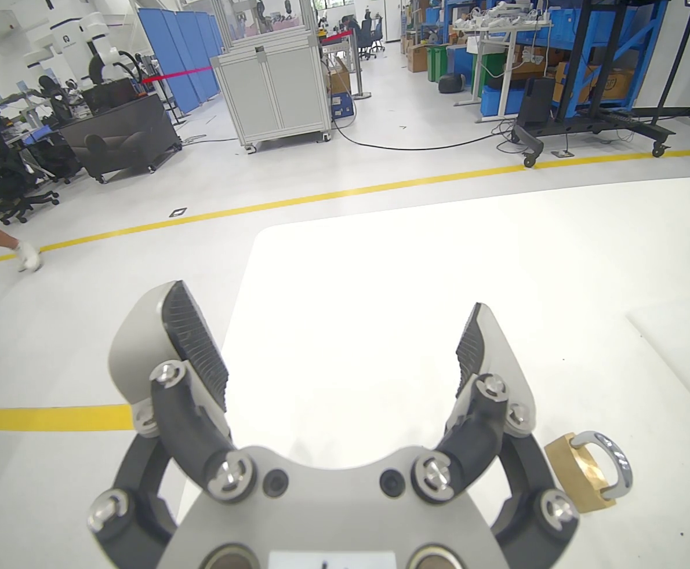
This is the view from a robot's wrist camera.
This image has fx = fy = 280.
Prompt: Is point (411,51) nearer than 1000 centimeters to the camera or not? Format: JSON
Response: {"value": true}

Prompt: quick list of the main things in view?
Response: gripper, brass padlock, white table, wheeled cabinet, blue partition, boxes, office chairs

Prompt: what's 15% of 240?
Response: 15% of 240 is 36.

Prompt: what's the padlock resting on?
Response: The padlock is lying on the white table surface.

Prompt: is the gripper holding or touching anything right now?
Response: No, the gripper's fingers are open with nothing between them.

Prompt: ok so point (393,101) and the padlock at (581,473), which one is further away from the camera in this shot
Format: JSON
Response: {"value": "point (393,101)"}

